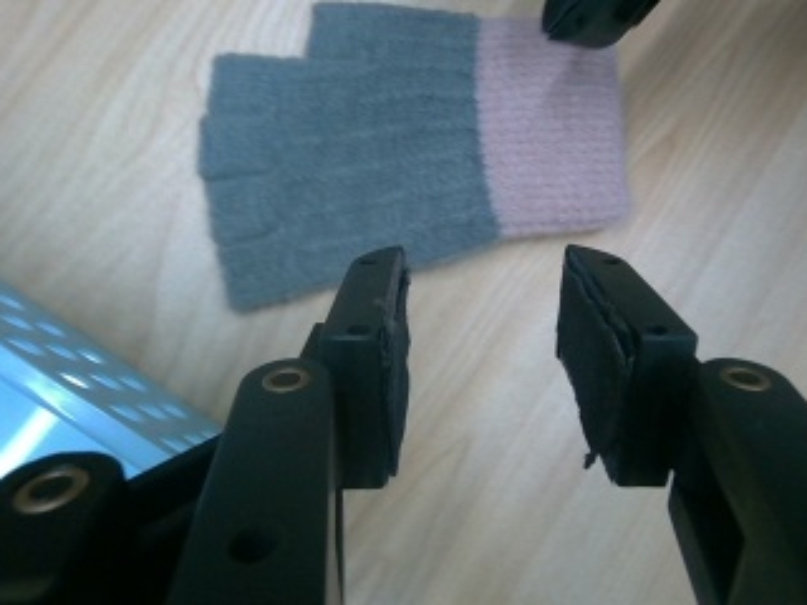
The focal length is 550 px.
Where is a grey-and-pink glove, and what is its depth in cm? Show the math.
Pixel: (407, 144)
Edges: (202, 176), (614, 79)
Span in pixels = √((614 - 202)² + (176 - 79)²) = 423 px
True span ≈ 16.4 cm
Distance from the camera = focal length · true span / span in pixels = 550 · 16.4 / 423 = 21.3 cm
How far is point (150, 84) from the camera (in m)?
0.20
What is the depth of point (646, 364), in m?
0.08
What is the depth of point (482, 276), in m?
0.20
